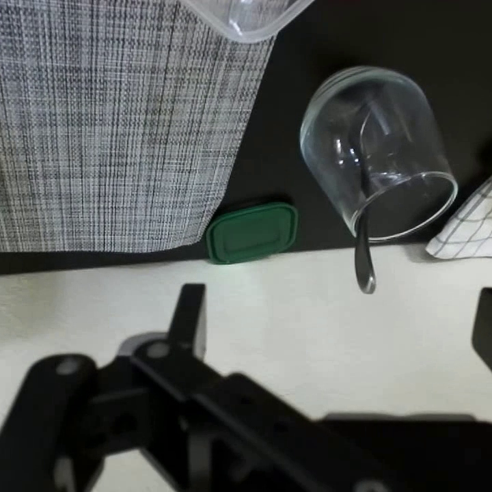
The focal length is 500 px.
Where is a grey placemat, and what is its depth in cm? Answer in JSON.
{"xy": [126, 86], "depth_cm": 30.9}
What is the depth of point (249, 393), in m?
0.09
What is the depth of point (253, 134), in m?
0.37
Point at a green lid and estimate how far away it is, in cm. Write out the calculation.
Position in the image: (251, 233)
Opposite edges: (206, 243), (296, 223)
Span in pixels = sqrt((296 - 206)^2 + (243 - 223)^2) = 92 px
True span ≈ 8.8 cm
Distance from the camera = focal length * true span / span in pixels = 500 * 8.8 / 92 = 47.8 cm
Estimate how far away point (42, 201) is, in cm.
37.7
